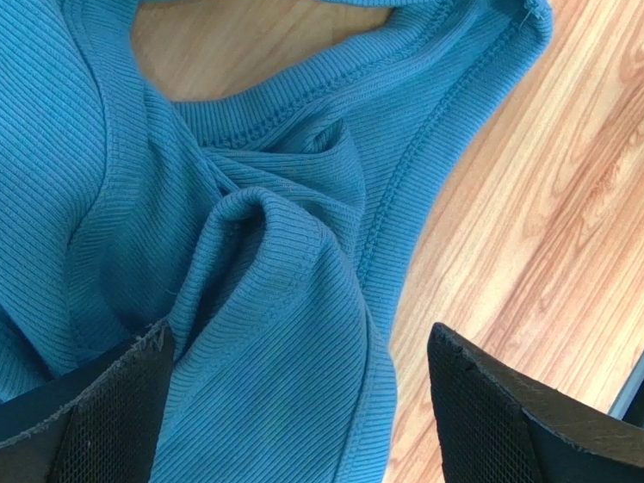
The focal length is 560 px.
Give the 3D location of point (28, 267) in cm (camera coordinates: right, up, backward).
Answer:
(-6.7, -0.6, -12.4)

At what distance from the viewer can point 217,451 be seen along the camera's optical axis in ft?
0.53

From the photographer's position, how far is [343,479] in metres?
0.17

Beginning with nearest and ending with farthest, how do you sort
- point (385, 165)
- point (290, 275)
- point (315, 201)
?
point (290, 275) → point (315, 201) → point (385, 165)

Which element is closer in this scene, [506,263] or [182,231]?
[182,231]

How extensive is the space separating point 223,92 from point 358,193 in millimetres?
56

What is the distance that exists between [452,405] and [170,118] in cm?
10.9

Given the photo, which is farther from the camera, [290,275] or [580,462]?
[290,275]

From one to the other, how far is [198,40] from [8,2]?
0.224 feet

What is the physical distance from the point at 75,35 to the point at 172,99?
0.04m

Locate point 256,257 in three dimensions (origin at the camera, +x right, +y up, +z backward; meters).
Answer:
(-0.018, -0.004, -0.150)

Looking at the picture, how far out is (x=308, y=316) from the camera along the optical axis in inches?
6.31

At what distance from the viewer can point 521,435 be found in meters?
0.09

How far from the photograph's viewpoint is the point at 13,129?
0.12 m

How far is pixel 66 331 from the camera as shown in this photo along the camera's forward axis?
13.8cm

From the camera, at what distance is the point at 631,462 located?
0.06 meters

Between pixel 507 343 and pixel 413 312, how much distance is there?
0.139 ft

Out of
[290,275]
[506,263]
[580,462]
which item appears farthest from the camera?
[506,263]

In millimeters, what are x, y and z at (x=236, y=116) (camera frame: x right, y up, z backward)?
(-28, 40, -182)

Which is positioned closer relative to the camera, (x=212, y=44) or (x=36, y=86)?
(x=36, y=86)

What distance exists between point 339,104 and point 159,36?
6.3cm

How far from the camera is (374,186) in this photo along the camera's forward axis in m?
0.20

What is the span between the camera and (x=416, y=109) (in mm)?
196
